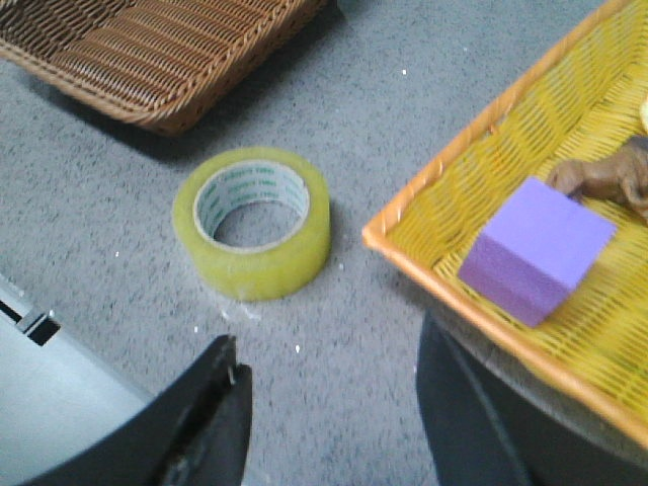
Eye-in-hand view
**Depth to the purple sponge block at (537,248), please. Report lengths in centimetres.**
29.2

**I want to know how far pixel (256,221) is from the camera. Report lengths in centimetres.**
40.3

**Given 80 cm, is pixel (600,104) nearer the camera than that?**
Yes.

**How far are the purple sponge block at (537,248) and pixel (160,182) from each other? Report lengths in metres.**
0.299

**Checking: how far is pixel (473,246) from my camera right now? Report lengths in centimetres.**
31.1

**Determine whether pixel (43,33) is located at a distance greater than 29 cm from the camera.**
Yes.

